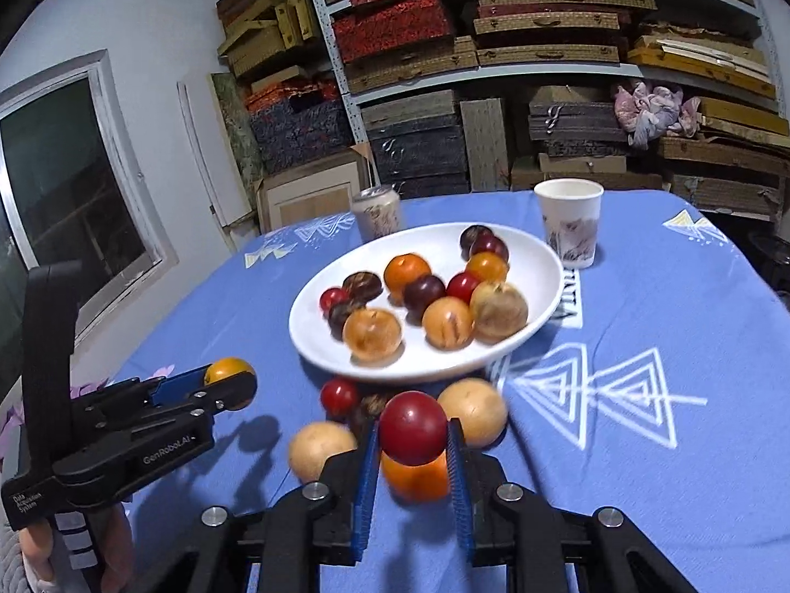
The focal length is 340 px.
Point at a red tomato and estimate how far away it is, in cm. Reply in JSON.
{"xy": [413, 425], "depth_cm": 11.7}
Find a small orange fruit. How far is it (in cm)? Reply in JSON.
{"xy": [404, 267], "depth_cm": 30.3}
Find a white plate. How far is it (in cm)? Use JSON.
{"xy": [534, 267], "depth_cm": 30.4}
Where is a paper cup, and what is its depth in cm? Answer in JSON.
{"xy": [568, 203], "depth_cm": 27.2}
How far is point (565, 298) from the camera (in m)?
0.29
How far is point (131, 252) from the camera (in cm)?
101.1
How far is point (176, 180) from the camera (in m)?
1.07
